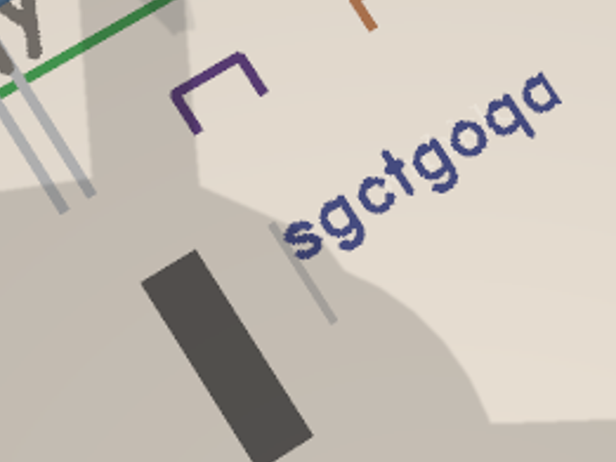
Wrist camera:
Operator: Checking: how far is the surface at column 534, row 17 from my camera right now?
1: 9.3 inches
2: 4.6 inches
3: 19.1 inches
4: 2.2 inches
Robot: 1: 9.3 inches
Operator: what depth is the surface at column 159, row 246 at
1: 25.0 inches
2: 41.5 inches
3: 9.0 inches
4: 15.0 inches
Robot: 3: 9.0 inches
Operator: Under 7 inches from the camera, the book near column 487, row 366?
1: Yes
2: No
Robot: 2: No
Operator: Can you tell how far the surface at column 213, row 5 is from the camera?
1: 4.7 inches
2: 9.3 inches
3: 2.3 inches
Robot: 2: 9.3 inches
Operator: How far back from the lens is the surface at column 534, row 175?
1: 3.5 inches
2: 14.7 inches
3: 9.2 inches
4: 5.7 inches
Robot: 3: 9.2 inches
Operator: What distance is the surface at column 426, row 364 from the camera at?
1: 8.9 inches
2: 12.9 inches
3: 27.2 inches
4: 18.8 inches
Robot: 1: 8.9 inches
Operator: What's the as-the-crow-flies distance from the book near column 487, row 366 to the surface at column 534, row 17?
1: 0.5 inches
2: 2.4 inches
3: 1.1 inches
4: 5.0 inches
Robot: 2: 2.4 inches
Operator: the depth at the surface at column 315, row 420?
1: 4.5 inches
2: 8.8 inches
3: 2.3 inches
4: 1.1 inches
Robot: 2: 8.8 inches
